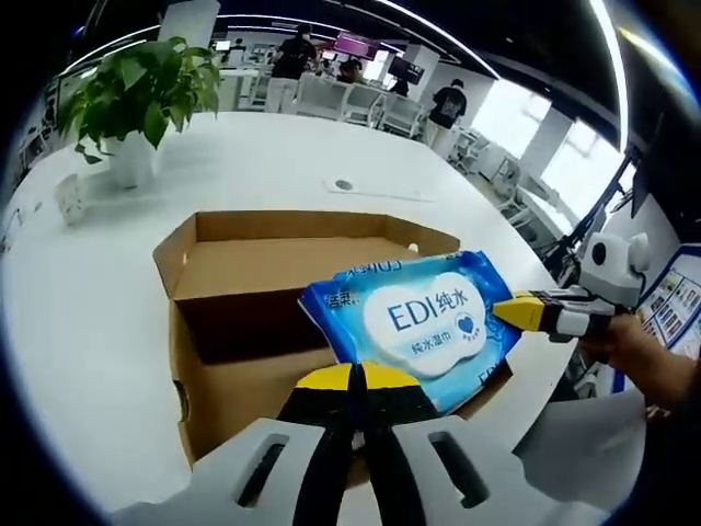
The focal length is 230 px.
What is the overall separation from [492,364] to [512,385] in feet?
0.770

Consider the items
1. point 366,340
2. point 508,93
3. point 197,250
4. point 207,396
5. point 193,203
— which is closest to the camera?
point 366,340

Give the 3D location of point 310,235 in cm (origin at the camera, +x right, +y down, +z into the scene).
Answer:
(-7.0, -3.7, 33.0)

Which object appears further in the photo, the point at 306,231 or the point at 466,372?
the point at 306,231

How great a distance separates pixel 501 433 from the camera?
21.5cm

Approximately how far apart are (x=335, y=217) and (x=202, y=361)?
0.856 ft

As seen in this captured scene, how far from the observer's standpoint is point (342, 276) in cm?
14.3

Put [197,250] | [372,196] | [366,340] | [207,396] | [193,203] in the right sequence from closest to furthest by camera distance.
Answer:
[366,340], [207,396], [197,250], [193,203], [372,196]

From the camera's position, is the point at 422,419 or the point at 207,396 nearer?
the point at 422,419

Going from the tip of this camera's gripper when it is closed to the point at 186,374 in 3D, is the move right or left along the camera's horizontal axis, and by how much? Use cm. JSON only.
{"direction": "left", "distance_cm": 12.2}

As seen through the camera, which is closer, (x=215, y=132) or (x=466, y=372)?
(x=466, y=372)

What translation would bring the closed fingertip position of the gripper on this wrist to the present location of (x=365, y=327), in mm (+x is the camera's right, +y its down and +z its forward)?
(6, -12, 6)

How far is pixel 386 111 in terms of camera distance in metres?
2.799

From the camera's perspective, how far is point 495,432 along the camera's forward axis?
8.49 inches

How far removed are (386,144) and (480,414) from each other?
925 millimetres

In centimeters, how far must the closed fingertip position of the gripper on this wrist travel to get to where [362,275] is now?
4.7

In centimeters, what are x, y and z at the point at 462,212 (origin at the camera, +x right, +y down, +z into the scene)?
(31.5, -14.8, 64.1)

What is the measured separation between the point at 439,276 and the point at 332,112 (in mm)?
2156

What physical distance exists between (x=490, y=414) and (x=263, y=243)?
394 millimetres

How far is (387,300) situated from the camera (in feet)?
0.487

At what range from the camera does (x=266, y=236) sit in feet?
0.977

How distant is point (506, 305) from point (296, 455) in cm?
19.0

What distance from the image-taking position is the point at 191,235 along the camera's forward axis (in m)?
0.217

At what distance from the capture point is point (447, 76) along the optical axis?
4604 mm

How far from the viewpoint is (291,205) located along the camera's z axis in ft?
1.279

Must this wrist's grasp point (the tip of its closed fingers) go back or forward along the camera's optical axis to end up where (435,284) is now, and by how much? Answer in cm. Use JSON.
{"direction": "forward", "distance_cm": 4.9}

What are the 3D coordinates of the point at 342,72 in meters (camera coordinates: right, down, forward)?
(-0.192, -2.189, 2.036)
